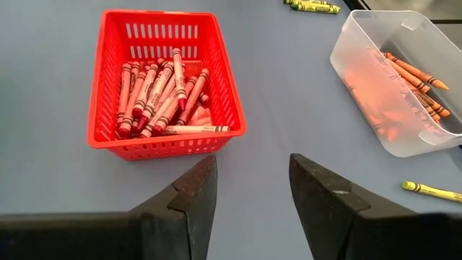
- From the jaws, how far left or right is the red tray @ (166, 82)?
- Left by 7.6 centimetres
- In the approach direction, what's the distance between the fingertips and the red tray @ (166, 82)?
- 14.3 centimetres
